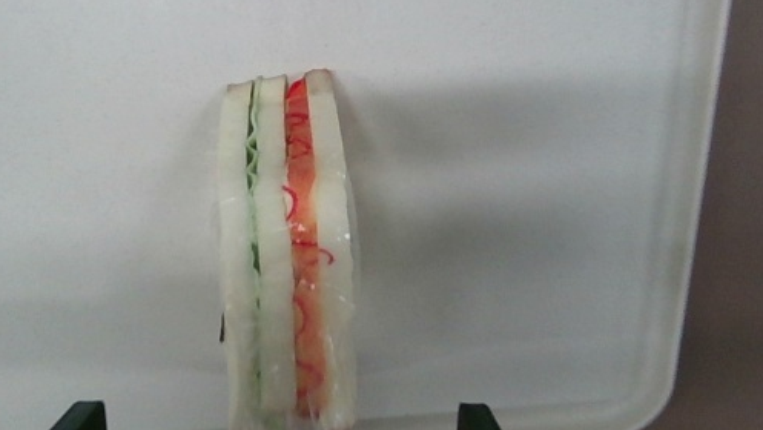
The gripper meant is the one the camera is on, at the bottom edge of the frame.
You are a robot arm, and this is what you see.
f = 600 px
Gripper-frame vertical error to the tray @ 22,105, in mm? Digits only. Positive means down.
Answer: -85
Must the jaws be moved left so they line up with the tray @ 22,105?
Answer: Yes.
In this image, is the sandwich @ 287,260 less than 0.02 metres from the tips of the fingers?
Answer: No.
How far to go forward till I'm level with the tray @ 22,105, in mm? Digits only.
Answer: 112
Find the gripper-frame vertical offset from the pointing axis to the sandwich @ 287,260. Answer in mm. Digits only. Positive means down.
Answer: -33
